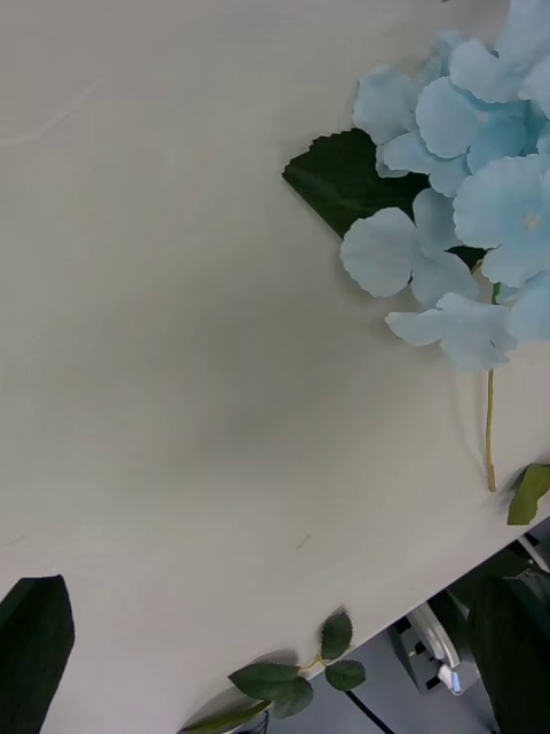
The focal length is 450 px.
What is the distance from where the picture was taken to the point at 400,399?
0.29 m

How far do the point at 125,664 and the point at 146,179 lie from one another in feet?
0.99

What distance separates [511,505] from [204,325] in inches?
11.71

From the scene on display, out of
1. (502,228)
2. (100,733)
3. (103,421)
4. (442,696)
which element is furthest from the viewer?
(442,696)

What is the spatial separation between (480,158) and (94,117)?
15.5 centimetres

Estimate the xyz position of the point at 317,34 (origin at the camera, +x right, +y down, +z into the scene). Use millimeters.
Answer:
(20, -147, 196)

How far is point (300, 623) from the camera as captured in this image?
1.133 ft

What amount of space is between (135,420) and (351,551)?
0.20 metres

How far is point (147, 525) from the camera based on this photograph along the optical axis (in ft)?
0.86

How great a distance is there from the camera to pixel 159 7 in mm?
173

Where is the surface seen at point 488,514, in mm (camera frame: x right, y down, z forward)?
(183, 125, 379)

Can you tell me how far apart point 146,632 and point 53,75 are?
312 millimetres

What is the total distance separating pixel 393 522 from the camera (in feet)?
1.11

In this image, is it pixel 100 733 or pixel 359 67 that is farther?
pixel 100 733

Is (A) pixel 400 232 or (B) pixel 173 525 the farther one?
(B) pixel 173 525

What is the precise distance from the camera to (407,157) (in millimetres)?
179

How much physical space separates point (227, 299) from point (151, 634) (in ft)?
0.75

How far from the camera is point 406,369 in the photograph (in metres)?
0.29

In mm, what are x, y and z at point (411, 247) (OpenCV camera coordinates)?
(61, -53, 197)

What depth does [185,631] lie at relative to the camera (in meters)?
0.30

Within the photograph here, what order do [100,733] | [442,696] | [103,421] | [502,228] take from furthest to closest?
[442,696] > [100,733] > [103,421] > [502,228]

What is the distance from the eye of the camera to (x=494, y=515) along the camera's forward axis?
382mm

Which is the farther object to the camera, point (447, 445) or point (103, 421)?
point (447, 445)
